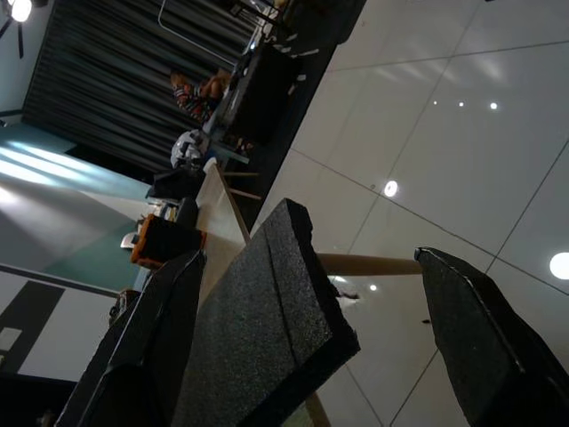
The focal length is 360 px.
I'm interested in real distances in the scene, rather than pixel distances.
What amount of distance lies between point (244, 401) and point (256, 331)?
3.8 cm

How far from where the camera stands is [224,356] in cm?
23.3

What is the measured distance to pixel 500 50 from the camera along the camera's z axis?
43.08 inches

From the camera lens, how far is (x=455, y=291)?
0.285ft

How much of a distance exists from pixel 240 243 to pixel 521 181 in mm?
819

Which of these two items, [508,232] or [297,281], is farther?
[508,232]

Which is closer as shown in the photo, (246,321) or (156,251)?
(246,321)

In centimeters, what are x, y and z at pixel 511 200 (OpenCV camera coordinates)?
(57.9, -2.1, 90.5)

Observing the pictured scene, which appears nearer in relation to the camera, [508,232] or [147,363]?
[147,363]

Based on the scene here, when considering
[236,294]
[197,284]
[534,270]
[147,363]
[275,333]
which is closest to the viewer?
[147,363]

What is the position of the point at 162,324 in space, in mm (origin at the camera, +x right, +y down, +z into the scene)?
(-25, 24, 73)

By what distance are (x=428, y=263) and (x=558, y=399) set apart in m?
0.04

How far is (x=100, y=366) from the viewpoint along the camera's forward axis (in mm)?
65

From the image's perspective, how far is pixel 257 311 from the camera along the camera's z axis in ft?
0.73

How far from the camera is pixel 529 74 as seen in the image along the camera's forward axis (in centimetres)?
97.4

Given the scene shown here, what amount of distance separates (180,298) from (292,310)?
0.12m

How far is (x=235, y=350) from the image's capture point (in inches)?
8.80

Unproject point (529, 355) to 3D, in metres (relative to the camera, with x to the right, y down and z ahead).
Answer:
(0.047, 0.028, 0.067)

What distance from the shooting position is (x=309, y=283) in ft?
0.65

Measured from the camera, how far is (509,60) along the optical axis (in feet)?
3.45

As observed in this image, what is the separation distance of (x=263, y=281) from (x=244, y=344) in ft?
0.14

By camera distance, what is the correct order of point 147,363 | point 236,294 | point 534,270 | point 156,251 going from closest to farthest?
1. point 147,363
2. point 236,294
3. point 156,251
4. point 534,270

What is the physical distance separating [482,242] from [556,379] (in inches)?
40.10
